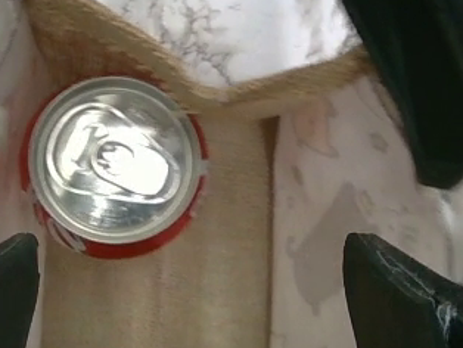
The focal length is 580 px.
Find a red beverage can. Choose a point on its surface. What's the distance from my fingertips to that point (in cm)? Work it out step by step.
Where the fingertips would meet: pixel (191, 243), depth: about 14.9 cm
Red beverage can: pixel (117, 167), depth: about 18.6 cm
Ahead = object depth - fingertip depth = 18.6 - 14.9 = 3.7 cm
Right of the fingertips: about -2.5 cm
Down from the fingertips: about -2.0 cm
Total distance = sqrt(ahead^2 + right^2 + down^2) = sqrt(3.7^2 + (-2.5)^2 + (-2.0)^2) = 4.9 cm
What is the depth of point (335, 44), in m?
0.332
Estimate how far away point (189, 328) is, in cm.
29.8
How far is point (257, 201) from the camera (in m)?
0.311
